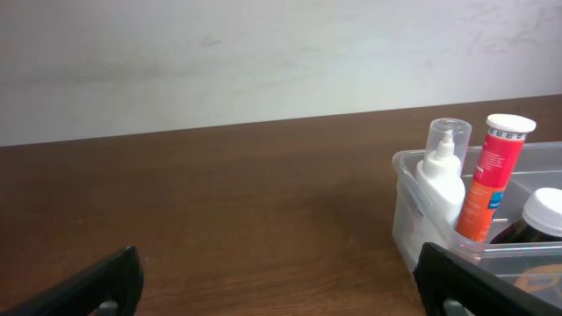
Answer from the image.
Q1. Wider than 6 cm? I mean the white bottle at (437, 169). Reply YES or NO.
A1. NO

Q2. The white bottle at (437, 169) length? Give it in centimeters. Round it. Number only.
A2. 7

